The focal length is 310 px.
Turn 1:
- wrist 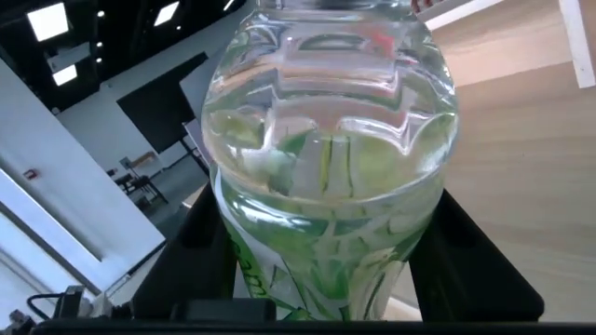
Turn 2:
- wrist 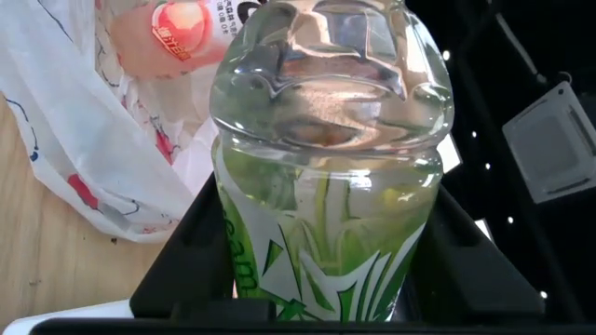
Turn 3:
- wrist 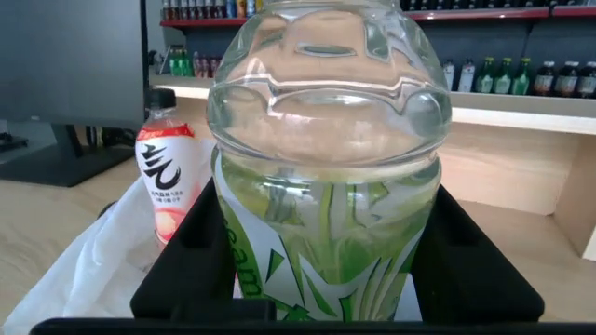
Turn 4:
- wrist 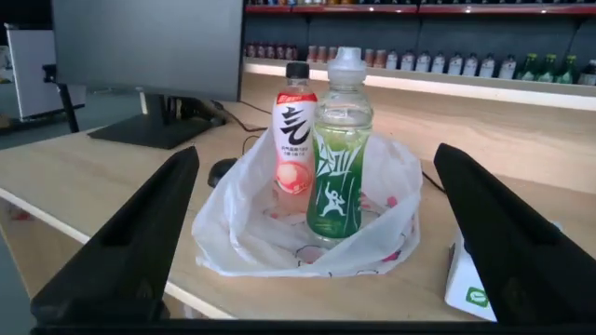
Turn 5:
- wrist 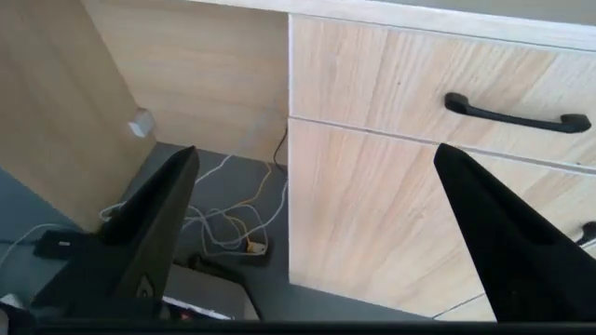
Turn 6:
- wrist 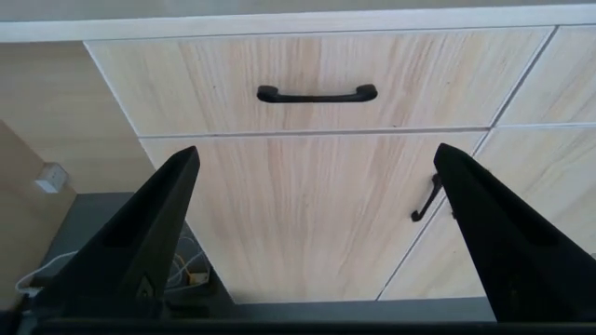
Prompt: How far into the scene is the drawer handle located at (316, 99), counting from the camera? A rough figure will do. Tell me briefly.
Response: Roughly 35 centimetres from the viewpoint.

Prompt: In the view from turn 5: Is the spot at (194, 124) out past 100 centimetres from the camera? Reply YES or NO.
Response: YES

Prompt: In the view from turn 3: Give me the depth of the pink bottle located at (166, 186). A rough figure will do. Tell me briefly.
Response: About 32 centimetres.

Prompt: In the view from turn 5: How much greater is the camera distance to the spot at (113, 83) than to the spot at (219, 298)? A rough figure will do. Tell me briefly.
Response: Around 18 centimetres, I think.

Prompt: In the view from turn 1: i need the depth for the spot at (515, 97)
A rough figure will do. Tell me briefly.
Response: Looks like 51 centimetres.

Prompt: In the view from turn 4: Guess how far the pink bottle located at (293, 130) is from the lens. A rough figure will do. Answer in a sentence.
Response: It's 39 centimetres away.

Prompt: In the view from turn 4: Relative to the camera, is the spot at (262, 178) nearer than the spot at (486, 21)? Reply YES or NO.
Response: YES

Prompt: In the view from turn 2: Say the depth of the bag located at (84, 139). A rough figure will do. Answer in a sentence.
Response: The camera is 16 centimetres from the bag located at (84, 139).

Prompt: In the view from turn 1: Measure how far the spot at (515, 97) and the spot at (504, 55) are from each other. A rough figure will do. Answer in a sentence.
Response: My estimate is 12 centimetres.

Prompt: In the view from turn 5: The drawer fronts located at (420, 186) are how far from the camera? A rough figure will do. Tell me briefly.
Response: Around 47 centimetres.

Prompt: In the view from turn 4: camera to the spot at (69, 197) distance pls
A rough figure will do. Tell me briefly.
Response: 50 centimetres.

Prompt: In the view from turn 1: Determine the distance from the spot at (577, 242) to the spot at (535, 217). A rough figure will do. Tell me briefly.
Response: Best guess: 4 centimetres.

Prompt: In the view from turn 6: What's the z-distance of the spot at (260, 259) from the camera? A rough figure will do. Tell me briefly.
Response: 73 centimetres from the camera.

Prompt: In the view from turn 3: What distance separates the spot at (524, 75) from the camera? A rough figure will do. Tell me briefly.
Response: Roughly 149 centimetres.

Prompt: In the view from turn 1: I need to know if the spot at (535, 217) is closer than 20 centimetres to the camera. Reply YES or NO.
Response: NO

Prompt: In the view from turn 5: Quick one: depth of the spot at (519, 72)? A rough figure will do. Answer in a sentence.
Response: The spot at (519, 72) sits about 27 centimetres away.

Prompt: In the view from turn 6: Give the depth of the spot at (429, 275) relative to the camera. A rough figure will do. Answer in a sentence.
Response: The depth is 87 centimetres.

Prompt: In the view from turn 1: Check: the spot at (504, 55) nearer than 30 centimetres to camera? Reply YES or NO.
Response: NO

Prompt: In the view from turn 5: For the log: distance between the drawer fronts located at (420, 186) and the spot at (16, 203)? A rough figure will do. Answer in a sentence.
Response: It's about 149 centimetres.

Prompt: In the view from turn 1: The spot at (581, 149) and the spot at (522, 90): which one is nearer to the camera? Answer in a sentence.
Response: The spot at (581, 149) is closest.

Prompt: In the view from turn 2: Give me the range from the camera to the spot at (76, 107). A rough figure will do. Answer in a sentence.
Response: The camera is 15 centimetres from the spot at (76, 107).

